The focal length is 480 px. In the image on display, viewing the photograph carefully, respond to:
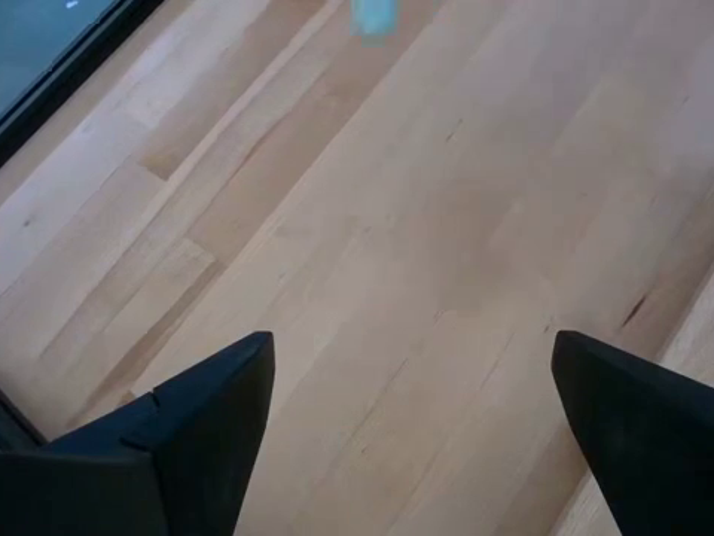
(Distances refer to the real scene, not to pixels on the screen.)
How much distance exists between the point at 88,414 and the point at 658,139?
0.432 meters

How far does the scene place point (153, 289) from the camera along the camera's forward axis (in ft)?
1.156

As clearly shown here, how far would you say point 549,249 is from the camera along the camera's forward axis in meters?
0.310

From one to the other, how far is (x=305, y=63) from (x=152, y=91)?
138mm

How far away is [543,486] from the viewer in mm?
263

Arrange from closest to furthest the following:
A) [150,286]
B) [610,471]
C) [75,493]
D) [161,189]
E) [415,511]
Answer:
[75,493] < [610,471] < [415,511] < [150,286] < [161,189]

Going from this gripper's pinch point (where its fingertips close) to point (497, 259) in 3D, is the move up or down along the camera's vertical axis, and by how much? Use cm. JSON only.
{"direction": "up", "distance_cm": 2.5}

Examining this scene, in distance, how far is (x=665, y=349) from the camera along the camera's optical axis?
0.787ft

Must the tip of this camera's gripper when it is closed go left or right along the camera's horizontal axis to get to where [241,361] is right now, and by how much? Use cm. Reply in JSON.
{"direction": "left", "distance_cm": 3.3}

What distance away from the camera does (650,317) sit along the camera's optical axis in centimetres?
28.4

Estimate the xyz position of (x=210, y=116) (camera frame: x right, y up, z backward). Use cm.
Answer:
(-12.1, 12.5, -40.1)

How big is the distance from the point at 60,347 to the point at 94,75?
9.93 inches

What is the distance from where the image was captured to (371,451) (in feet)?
0.940

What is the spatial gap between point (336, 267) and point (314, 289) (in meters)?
0.022

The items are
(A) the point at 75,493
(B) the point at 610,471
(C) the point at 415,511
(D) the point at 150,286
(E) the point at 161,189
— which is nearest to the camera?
(A) the point at 75,493

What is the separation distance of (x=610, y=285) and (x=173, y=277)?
297 mm

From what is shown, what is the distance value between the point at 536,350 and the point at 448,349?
0.173 feet

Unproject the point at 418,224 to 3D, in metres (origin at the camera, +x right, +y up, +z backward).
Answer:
(0.043, 0.030, -0.333)

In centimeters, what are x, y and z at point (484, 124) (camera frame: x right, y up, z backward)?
(9.3, 10.5, -35.2)

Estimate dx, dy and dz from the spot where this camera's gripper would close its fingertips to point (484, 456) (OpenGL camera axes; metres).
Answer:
(0.061, -0.089, -0.165)

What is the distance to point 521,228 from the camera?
319 millimetres

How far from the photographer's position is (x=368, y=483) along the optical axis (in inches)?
11.05

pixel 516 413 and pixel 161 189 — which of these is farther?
pixel 161 189

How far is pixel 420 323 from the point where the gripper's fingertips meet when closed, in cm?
20.2

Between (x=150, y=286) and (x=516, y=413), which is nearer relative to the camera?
(x=516, y=413)

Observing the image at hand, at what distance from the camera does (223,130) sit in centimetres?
39.3

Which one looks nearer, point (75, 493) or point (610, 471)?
point (75, 493)
